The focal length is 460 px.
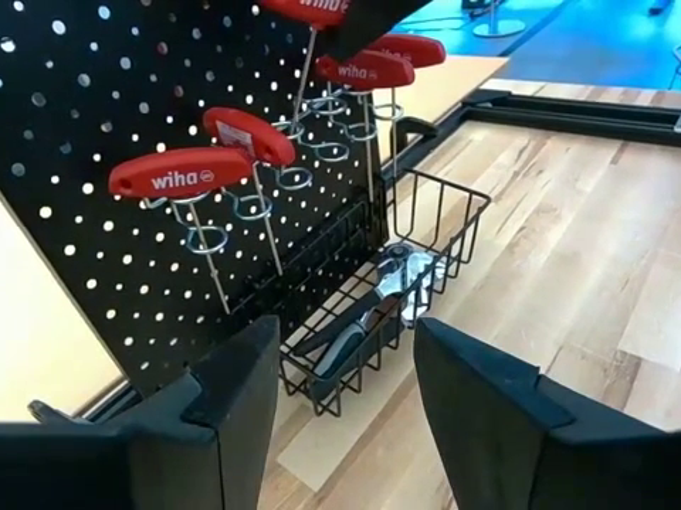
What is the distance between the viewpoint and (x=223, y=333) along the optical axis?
369mm

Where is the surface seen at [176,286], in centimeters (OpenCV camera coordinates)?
(-11.6, 2.3, 31.6)

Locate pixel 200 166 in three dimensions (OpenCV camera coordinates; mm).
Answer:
(-74, -47, 239)

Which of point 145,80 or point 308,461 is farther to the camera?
point 308,461

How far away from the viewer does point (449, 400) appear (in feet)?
0.283

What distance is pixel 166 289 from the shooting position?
1.018 ft

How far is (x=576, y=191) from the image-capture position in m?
0.593

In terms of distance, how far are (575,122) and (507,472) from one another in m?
0.743

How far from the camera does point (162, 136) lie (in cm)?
27.6

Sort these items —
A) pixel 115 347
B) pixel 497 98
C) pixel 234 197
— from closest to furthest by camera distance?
pixel 115 347, pixel 234 197, pixel 497 98

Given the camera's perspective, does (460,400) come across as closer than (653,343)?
Yes

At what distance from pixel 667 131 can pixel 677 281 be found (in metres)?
0.280

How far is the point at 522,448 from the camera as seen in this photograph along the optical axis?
6.4 centimetres

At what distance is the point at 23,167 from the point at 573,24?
162.98 inches

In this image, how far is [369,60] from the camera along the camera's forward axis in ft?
1.062

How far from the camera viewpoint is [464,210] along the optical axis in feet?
1.957

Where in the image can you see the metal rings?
[257, 208]

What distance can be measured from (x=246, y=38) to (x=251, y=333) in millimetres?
270
